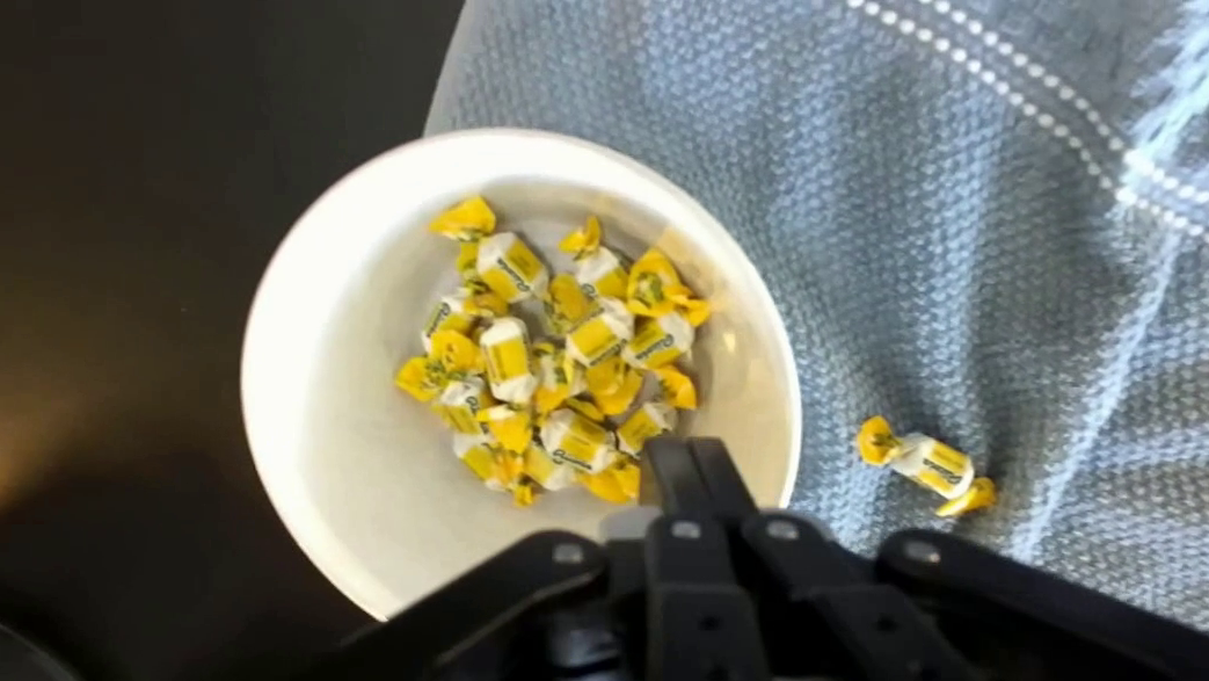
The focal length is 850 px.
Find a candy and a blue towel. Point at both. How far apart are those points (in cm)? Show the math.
Candy: pixel (917, 456), depth ≈ 27.4 cm
Blue towel: pixel (978, 166), depth ≈ 25.1 cm
Difference in the image plane ≈ 8.7 cm
Depth difference = 27.4 - 25.1 = 2.3 cm
Total distance = √(difference in the image plane² + depth difference²) = √(8.7² + 2.3²) = 9.0 cm
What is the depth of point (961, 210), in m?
0.254
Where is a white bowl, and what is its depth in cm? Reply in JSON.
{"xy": [397, 520], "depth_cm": 28.9}
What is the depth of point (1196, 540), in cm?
27.5
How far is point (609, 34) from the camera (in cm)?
26.3
